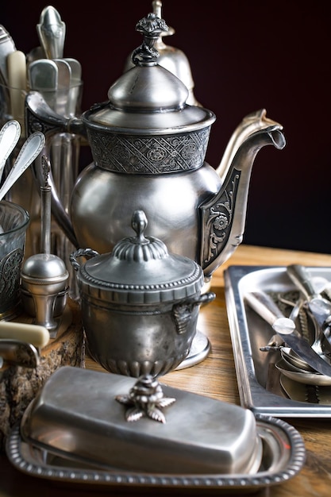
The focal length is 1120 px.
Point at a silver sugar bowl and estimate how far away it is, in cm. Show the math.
Position in the image: (140, 304)
Endpoints: (133, 213), (148, 372)
Span in the image = √((148 − 133)² + (372 − 213)²) = 160 px
Actual span ≈ 12.7 cm
Depth = focal length × actual span ÷ span in the image = 1120 × 12.7 ÷ 160 = 88.9 cm
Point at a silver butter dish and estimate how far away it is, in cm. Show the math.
Position in the image: (149, 440)
Endpoints: (21, 423), (304, 454)
Span in the image = √((304 − 21)² + (454 − 423)²) = 285 px
Actual span ≈ 20.7 cm
Depth = focal length × actual span ÷ span in the image = 1120 × 20.7 ÷ 285 = 81.3 cm
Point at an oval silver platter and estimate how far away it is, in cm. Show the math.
Position in the image: (268, 471)
Endpoints: (18, 469), (304, 460)
Span in the image = √((304 − 18)² + (469 − 460)²) = 286 px
Actual span ≈ 20.5 cm
Depth = focal length × actual span ÷ span in the image = 1120 × 20.5 ÷ 286 = 80.3 cm
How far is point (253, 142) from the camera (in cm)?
100.7
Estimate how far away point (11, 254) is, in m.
0.953
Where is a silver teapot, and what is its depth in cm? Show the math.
Position in the image: (156, 163)
Endpoints: (32, 91), (242, 227)
Span in the image = √((242 − 32)² + (227 − 91)²) = 250 px
Actual span ≈ 22.2 cm
Depth = focal length × actual span ÷ span in the image = 1120 × 22.2 ÷ 250 = 99.5 cm
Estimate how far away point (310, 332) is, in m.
1.089
